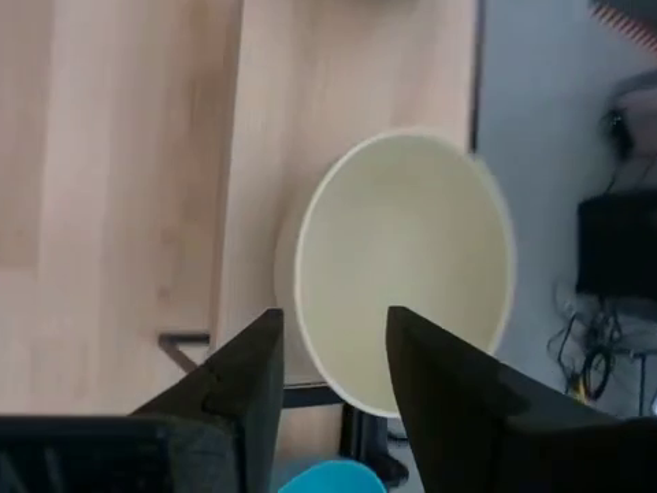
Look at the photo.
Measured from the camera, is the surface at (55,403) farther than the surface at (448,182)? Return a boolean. True
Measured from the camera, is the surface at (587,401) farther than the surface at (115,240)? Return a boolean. True
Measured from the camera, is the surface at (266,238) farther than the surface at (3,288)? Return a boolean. False
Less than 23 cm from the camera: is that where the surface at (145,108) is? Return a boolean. False
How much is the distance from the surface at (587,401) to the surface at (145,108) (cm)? 252.1 cm.
